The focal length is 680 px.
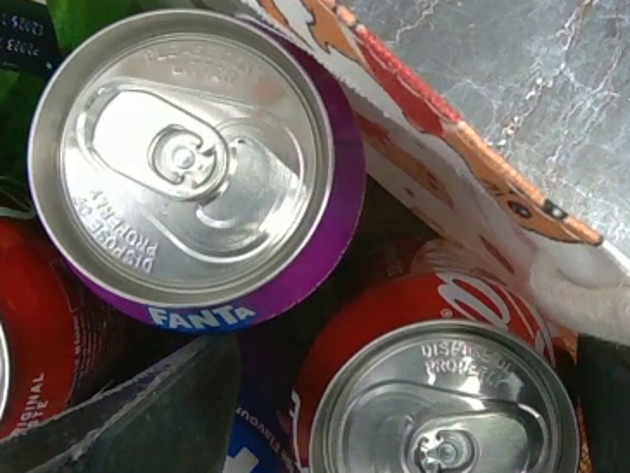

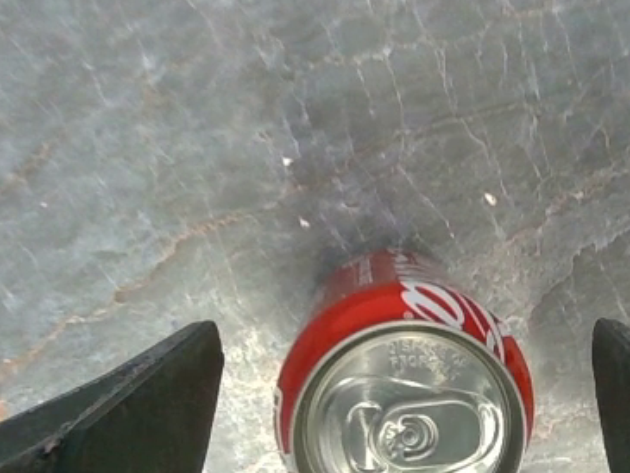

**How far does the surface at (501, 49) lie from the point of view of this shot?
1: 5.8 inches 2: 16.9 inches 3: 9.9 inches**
3

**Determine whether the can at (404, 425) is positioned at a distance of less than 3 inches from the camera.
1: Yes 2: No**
2

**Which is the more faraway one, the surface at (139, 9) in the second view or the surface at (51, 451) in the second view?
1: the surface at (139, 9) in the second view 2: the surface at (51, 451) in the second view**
1

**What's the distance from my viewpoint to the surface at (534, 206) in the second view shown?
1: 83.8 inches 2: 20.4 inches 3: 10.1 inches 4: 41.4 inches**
3

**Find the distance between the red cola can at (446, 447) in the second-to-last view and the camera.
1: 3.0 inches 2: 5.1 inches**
2

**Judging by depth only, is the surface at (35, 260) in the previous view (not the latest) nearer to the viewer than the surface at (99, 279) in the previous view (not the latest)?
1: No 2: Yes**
1

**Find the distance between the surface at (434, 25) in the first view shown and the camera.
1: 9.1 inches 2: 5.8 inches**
1

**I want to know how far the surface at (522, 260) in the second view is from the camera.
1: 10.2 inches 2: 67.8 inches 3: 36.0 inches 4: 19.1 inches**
1

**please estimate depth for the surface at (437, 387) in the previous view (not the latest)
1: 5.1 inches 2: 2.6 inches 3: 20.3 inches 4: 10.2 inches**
1

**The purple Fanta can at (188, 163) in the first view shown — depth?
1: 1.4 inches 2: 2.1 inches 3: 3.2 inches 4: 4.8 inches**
4

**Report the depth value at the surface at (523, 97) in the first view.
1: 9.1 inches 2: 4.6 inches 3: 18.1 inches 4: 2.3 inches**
1

